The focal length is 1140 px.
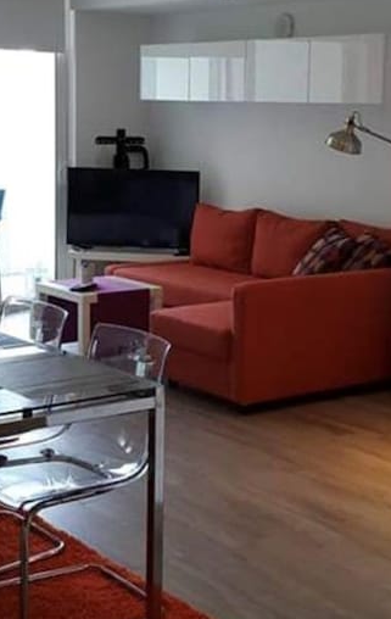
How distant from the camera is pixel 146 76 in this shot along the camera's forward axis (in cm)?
778

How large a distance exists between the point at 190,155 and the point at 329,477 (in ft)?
13.1

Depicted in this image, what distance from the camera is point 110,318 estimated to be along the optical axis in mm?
6410

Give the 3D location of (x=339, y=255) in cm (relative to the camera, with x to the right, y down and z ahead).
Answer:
(79, -30, 626)

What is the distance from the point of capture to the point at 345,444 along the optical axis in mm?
5269

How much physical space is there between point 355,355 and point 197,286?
1.10 meters

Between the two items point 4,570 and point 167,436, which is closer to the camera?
point 4,570

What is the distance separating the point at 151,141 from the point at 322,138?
191 centimetres

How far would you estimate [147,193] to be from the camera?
7.97 metres

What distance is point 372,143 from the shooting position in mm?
6790

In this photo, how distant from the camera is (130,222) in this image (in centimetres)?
801

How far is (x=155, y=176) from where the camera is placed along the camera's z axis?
7.96 m

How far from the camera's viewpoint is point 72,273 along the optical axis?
325 inches

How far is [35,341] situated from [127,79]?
4916 millimetres

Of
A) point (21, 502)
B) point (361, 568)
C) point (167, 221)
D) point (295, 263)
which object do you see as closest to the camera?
point (21, 502)

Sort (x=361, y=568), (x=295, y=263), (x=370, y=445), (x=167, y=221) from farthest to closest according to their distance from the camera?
(x=167, y=221)
(x=295, y=263)
(x=370, y=445)
(x=361, y=568)

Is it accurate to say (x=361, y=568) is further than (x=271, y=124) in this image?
No

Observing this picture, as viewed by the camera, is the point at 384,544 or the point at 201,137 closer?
the point at 384,544

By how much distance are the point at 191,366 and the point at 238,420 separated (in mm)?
505

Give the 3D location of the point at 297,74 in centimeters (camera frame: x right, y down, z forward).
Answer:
(59, -136, 660)

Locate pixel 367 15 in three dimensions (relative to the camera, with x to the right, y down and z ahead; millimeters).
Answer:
(1020, -1748, 6762)

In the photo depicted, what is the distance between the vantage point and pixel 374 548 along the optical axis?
401cm

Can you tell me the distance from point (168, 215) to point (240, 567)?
14.3 ft
